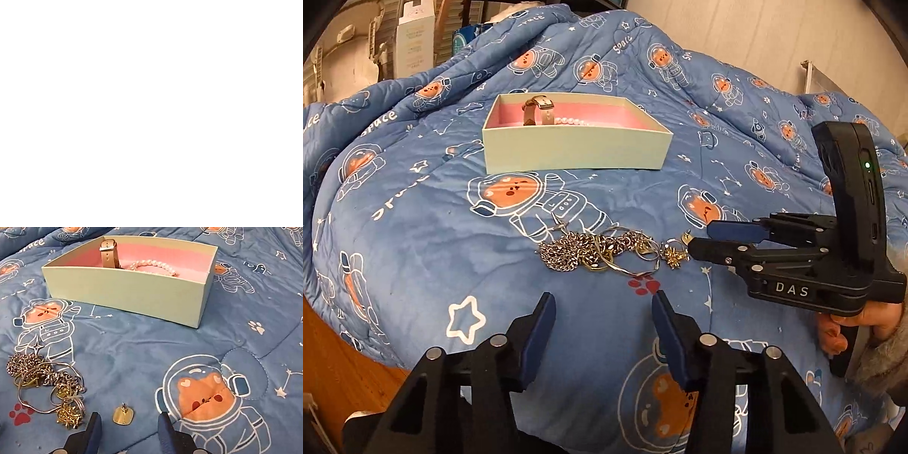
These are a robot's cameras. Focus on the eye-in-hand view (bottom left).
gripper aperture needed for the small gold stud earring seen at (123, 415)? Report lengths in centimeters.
1.4 cm.
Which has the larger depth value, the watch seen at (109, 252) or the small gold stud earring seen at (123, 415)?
The watch.
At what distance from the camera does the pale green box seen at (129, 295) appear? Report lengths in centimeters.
18.8 cm.
